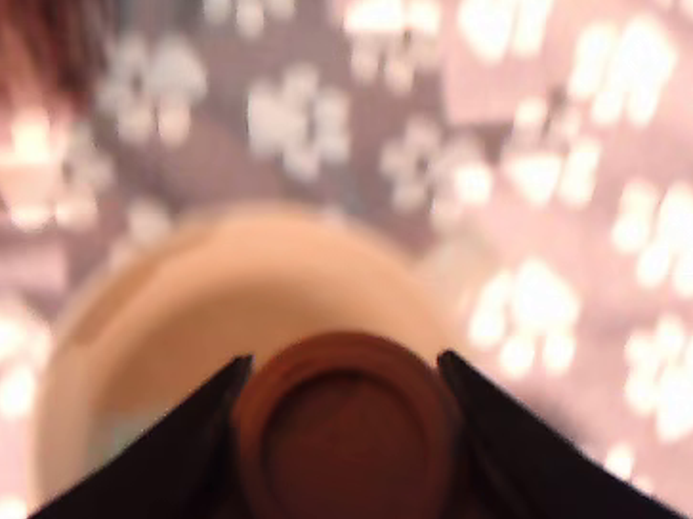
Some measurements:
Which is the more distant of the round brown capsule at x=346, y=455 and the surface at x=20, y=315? surface at x=20, y=315
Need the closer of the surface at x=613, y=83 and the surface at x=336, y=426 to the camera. surface at x=336, y=426
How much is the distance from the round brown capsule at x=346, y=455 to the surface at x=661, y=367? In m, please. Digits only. 0.178
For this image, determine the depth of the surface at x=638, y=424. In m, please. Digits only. 0.248
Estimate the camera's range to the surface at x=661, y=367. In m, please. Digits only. 0.254
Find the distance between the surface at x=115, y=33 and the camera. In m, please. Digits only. 0.245
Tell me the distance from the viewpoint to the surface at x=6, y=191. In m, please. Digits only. 0.230
